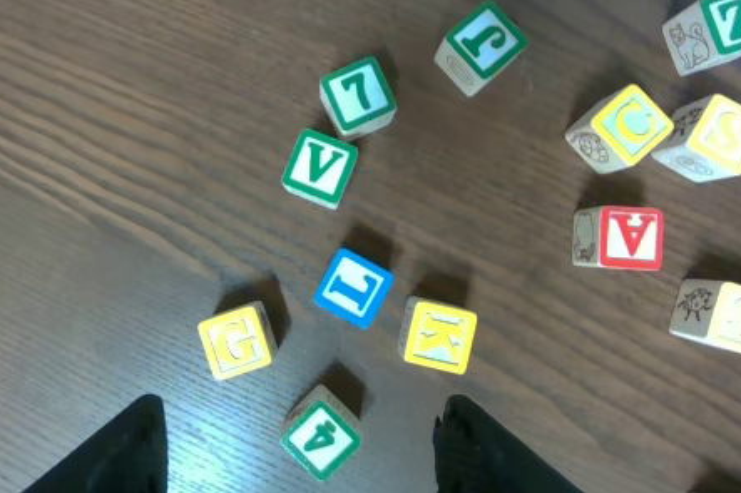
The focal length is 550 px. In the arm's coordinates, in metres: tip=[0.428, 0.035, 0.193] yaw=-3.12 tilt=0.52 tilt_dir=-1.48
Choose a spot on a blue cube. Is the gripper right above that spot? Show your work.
Blue cube: pixel (353, 289)
Going straight down, the gripper lands at: (308, 320)
Offset right in the picture ≈ 0.022 m
Offset up in the picture ≈ 0.018 m
Picture right, in the arm's axes = (cos(yaw), sin(yaw)) = (cos(-3.12), sin(-3.12)) = (-1.000, -0.022)
Picture up, in the arm's axes = (-sin(yaw), cos(yaw)) = (0.022, -1.000)
Move = offset right × picture right + offset up × picture up = 0.022 × (-1.000, -0.022) + 0.018 × (0.022, -1.000) = (-0.022, -0.018) m
Target = tip + move = (0.428, 0.035) + (-0.022, -0.018) = (0.406, 0.017) m
Distance to move = √((-0.022)² + (-0.018)²) = 0.028 m
Lined up (within 0.02 m)? 0.028 ≥ 0.02, so no
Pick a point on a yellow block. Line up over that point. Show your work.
Yellow block: pixel (235, 333)
Going straight down, the gripper lands at: (308, 320)
Offset right in the picture ≈ -0.035 m
Offset up in the picture ≈ -0.004 m
Picture right, in the arm's axes = (cos(yaw), sin(yaw)) = (cos(-3.12), sin(-3.12)) = (-1.000, -0.022)
Picture up, in the arm's axes = (-sin(yaw), cos(yaw)) = (0.022, -1.000)
Move = offset right × picture right + offset up × picture up = -0.035 × (-1.000, -0.022) + (-0.004) × (0.022, -1.000) = (0.035, 0.005) m
Target = tip + move = (0.428, 0.035) + (0.035, 0.005) = (0.463, 0.040) m
Distance to move = √(0.035² + 0.005²) = 0.035 m
Lined up to begin with (within 0.02 m)? 0.035 ≥ 0.02, so no
